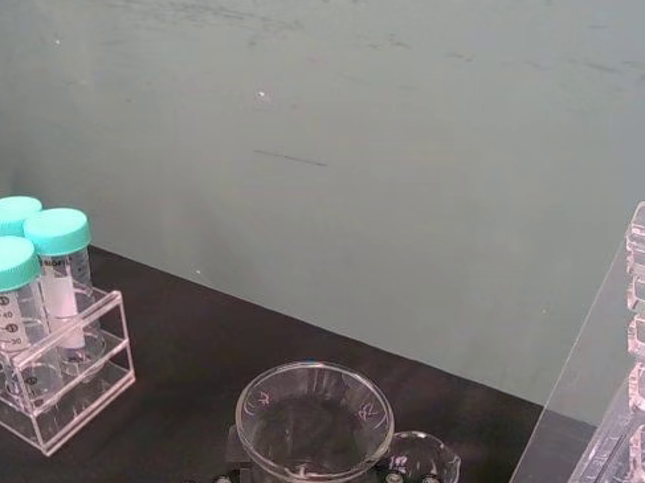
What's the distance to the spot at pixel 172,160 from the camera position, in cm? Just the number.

88.2

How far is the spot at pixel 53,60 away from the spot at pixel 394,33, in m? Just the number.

0.611

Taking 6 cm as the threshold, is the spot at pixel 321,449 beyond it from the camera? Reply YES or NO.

YES

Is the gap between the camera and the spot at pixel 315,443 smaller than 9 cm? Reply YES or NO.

NO

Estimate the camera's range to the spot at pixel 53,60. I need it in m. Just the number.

0.888

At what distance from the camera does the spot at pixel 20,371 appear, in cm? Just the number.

25.6

